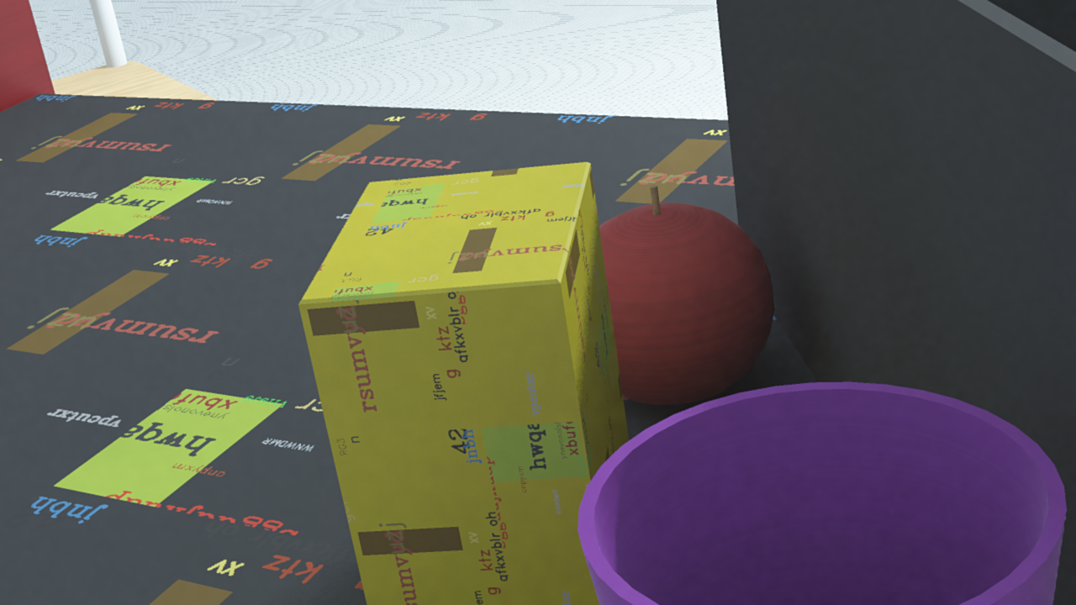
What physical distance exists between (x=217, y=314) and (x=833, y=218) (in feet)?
0.979

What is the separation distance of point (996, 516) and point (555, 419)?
0.363 feet

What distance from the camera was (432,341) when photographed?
1.241ft

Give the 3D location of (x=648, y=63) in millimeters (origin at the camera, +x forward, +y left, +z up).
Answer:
(3437, -236, 510)

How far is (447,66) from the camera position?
3.633m

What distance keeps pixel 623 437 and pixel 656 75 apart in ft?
9.671

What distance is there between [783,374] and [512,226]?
196mm

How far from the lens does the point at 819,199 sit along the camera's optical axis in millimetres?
511

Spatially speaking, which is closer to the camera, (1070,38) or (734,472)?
(734,472)

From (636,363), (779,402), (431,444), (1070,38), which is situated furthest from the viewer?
(1070,38)

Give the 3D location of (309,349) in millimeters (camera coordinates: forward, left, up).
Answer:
(383, 54, -11)

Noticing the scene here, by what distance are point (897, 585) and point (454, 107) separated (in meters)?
3.060

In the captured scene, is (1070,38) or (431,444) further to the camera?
(1070,38)

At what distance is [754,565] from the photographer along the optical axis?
34.5 centimetres

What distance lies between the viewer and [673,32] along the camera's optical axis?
11.886ft

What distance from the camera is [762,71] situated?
1.817ft

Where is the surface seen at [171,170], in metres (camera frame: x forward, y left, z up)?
(0.874, 0.199, 0.071)

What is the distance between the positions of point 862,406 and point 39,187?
0.651 m

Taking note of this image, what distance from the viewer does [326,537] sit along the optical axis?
1.687 feet

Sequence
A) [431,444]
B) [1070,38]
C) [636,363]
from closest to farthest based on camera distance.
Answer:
[431,444] → [636,363] → [1070,38]

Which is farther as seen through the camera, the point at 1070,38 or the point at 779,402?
the point at 1070,38

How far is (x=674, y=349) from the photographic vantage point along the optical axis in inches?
20.62

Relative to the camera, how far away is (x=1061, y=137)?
31.7cm
